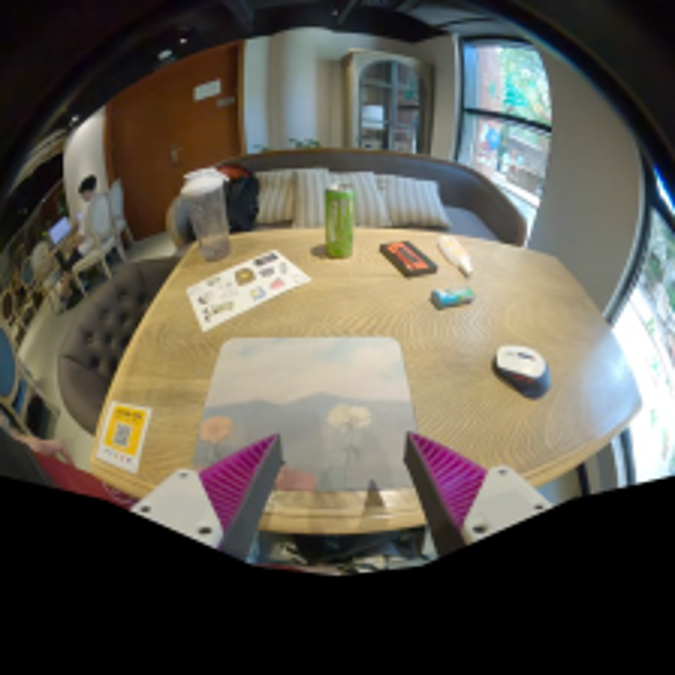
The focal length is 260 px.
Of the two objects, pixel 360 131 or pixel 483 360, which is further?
pixel 360 131

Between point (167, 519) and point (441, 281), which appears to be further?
point (441, 281)

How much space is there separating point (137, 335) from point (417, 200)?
1.291m

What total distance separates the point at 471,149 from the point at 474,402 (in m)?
2.447

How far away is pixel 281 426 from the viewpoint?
0.286m

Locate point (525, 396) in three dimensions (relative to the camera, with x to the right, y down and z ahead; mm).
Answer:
(275, 87, 305)

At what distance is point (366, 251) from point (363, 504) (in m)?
0.485

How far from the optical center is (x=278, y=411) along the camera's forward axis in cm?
29.9

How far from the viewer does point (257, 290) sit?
1.507 feet

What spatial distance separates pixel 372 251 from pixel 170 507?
569mm

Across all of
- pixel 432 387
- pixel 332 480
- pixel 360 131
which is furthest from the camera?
pixel 360 131

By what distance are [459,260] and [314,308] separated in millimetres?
339

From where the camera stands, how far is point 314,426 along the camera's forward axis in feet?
0.941

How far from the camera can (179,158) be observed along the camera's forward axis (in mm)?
2065

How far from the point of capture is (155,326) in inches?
15.74

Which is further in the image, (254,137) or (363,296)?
(254,137)

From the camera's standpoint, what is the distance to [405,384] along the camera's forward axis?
326 millimetres

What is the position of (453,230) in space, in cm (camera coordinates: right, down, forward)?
(55.7, -51.2, 111.2)

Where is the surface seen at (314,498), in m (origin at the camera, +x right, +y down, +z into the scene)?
(-0.023, 0.164, 0.230)

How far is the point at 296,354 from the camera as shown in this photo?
1.180 ft

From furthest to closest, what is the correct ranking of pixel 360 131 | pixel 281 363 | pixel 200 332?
pixel 360 131 → pixel 200 332 → pixel 281 363

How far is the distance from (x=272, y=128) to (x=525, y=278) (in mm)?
2809

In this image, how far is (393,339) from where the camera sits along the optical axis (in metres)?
0.381
